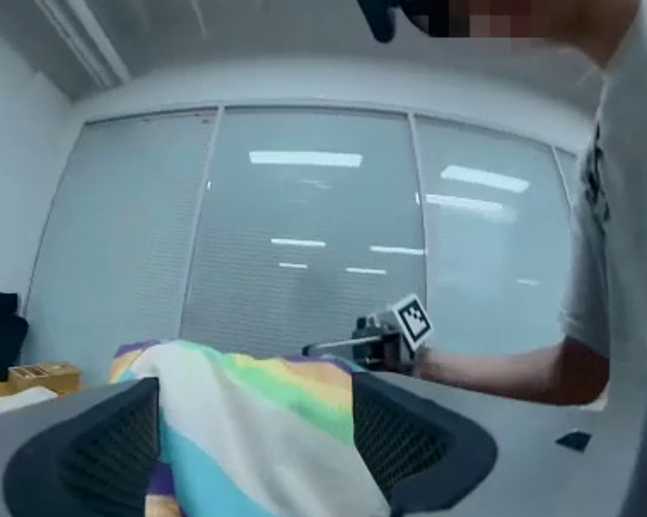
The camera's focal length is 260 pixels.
Q1. Let me know the depth of the spot at pixel (x=497, y=275). Roughly is fine. Reply in plain English.
A1. About 121 centimetres.

Q2. Depth reading at the spot at pixel (x=65, y=301)? Roughly is fine. Reply in plain English.
A2. 93 centimetres from the camera.

Q3. The spot at pixel (x=384, y=77) is how far from the spot at pixel (x=212, y=335)? Roughly is fine. Reply in plain English.
A3. About 177 centimetres apart.

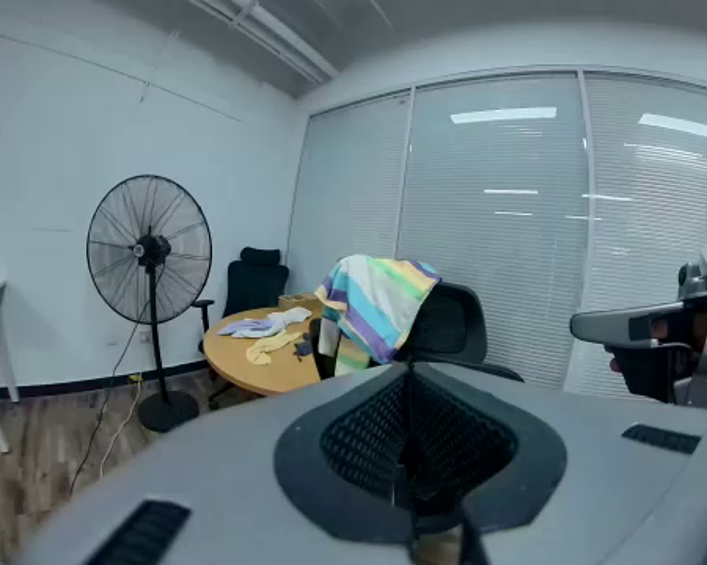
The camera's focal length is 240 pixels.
Q4. Let me know the depth of the spot at pixel (x=234, y=164). Roughly is fine. Reply in plain English.
A4. About 180 centimetres.

Q5. Depth reading at the spot at pixel (x=245, y=173)? Roughly is fine. Reply in plain English.
A5. 189 centimetres from the camera.

Q6. The spot at pixel (x=234, y=164) is how far from the spot at pixel (x=245, y=173)? Roughly is fine. Reply in plain English.
A6. About 12 centimetres apart.

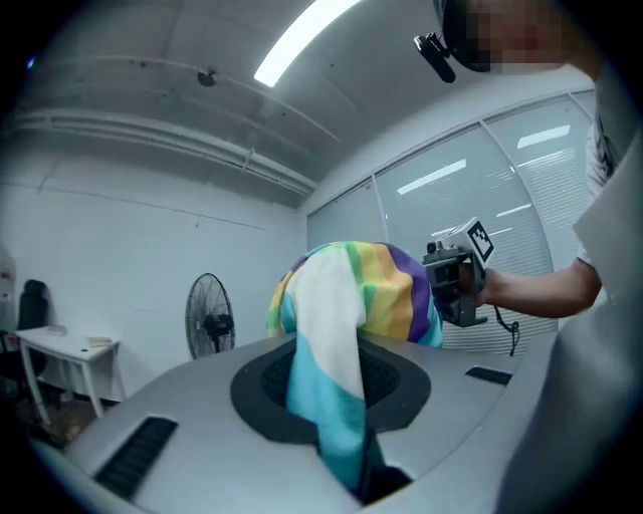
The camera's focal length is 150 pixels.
Q7. Let me know the depth of the spot at pixel (x=394, y=243). Roughly is fine. Reply in plain English.
A7. About 115 centimetres.

Q8. Depth reading at the spot at pixel (x=213, y=221)? Roughly is fine. Reply in plain English.
A8. 150 centimetres from the camera.

Q9. The spot at pixel (x=311, y=228) is how far from the spot at pixel (x=394, y=243)? Roughly is fine. Reply in plain English.
A9. About 116 centimetres apart.

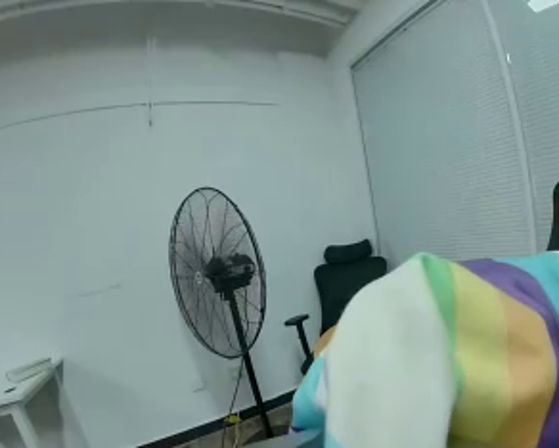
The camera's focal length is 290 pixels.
Q10. Let me know the depth of the spot at pixel (x=334, y=293). Roughly is fine. Reply in plain English.
A10. About 187 centimetres.

Q11. Depth reading at the spot at pixel (x=521, y=100)? Roughly is fine. Reply in plain English.
A11. 95 centimetres from the camera.

Q12. The spot at pixel (x=196, y=66) is how far from the spot at pixel (x=393, y=201)? Roughly is fine. Reply in plain English.
A12. About 160 centimetres apart.

